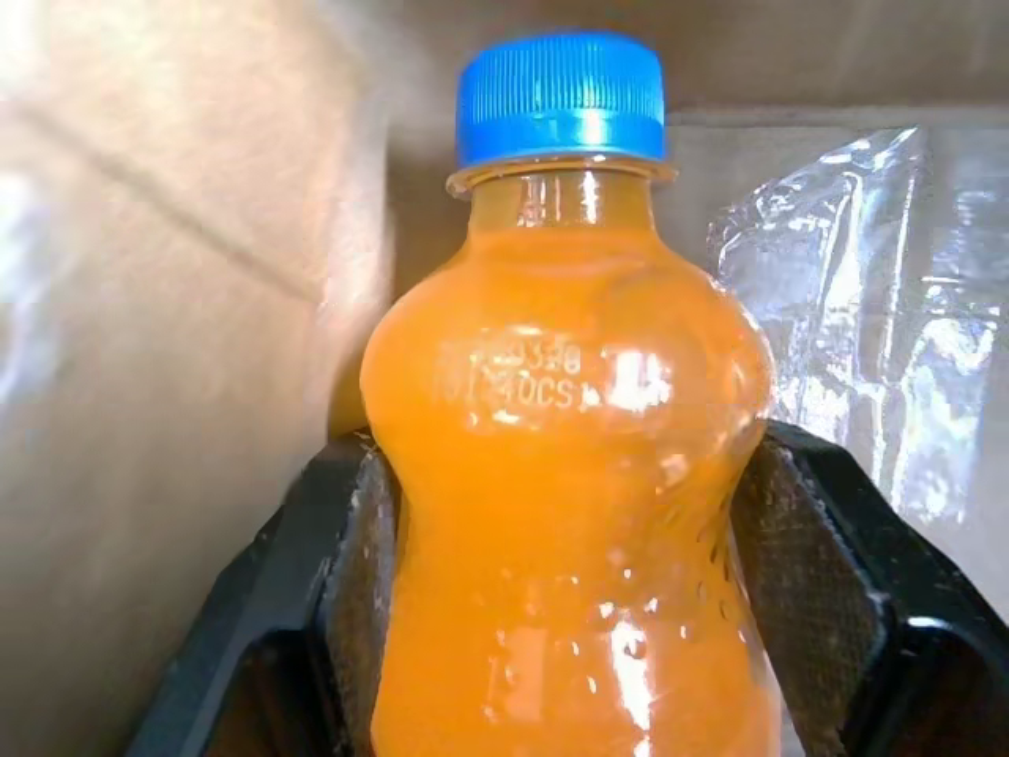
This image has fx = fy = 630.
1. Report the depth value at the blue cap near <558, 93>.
7.6 cm
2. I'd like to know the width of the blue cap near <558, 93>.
1.5 cm
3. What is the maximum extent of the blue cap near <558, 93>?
2.8 cm
